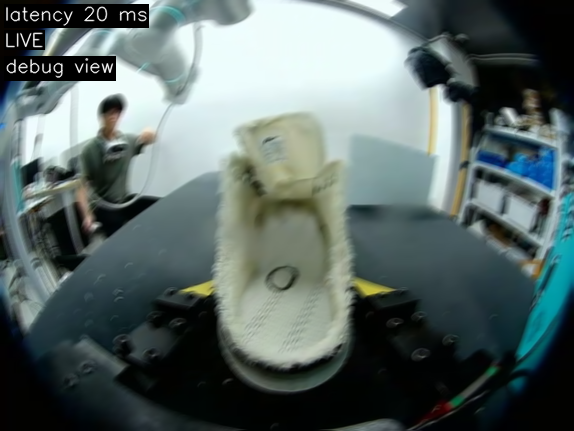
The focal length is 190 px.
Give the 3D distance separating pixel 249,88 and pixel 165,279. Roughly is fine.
About 48 inches apart.
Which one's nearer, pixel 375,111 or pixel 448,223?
Pixel 448,223 is closer.
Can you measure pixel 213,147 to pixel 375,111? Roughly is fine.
About 44 inches apart.
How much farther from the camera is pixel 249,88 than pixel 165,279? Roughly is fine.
Depth difference is 34 inches.
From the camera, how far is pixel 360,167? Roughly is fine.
About 13 inches.
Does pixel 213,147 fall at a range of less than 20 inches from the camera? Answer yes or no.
No.
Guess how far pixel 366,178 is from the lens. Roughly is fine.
Depth: 14 inches.
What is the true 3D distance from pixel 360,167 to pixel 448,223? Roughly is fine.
I'd say 10 inches.
